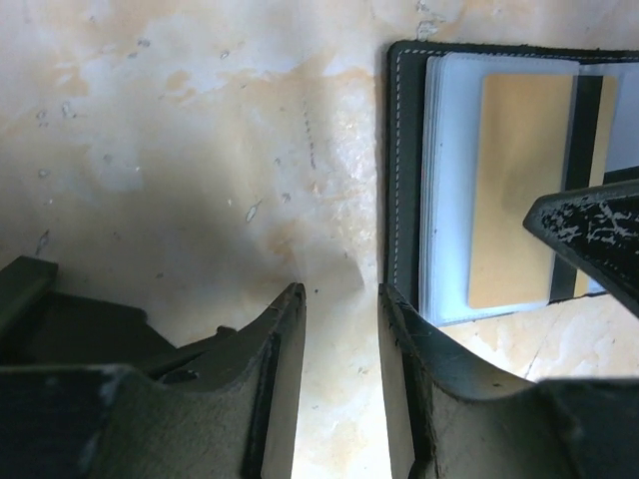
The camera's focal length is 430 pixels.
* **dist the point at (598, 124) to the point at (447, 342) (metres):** 0.124
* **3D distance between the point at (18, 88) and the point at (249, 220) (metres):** 0.072
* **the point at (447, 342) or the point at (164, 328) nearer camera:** point at (447, 342)
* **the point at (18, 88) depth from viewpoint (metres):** 0.119
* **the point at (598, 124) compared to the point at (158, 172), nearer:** point at (158, 172)
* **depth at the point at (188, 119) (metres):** 0.132
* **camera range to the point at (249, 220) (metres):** 0.144
